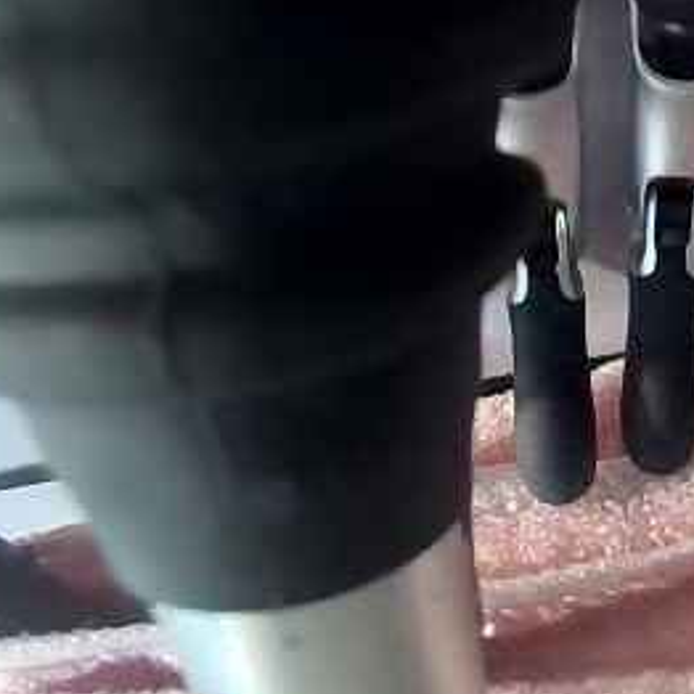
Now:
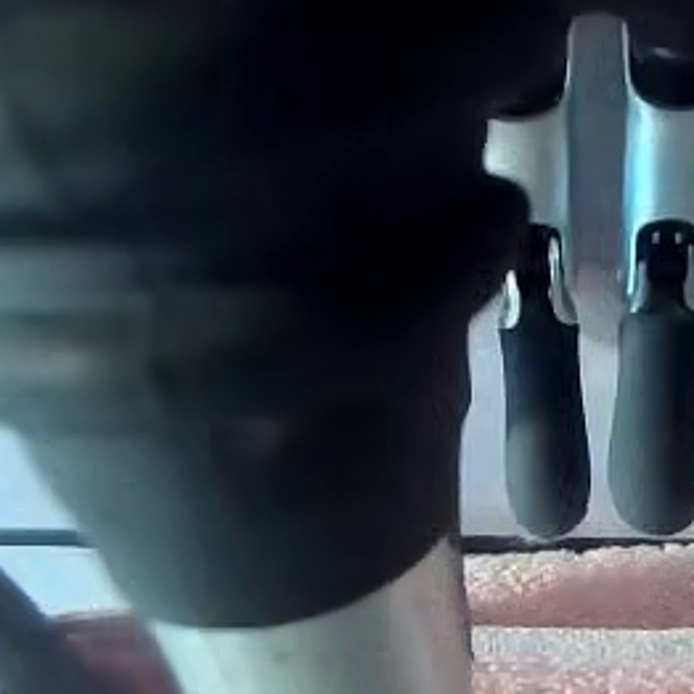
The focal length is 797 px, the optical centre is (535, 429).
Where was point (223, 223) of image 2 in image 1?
on the gripper
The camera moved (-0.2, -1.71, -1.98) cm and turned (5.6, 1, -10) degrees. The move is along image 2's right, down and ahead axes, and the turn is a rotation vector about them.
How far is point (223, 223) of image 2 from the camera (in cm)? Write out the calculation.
Match in image 1: it moves with the camera, so can't triangulate
Depth by eye ≈ 4.5 cm
